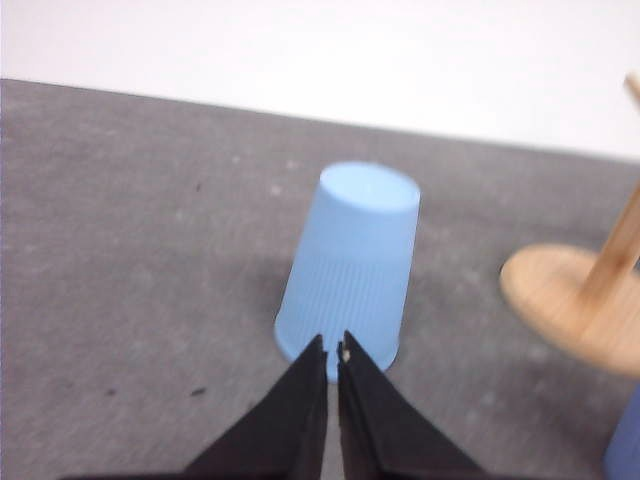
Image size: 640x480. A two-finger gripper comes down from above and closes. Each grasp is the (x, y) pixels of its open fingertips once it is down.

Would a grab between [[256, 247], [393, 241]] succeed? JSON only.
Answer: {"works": false, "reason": "finger_hits_object"}

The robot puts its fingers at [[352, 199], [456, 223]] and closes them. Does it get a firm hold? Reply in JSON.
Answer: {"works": false, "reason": "slips"}

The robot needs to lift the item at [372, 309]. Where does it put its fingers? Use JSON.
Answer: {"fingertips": [[287, 223], [428, 253]]}

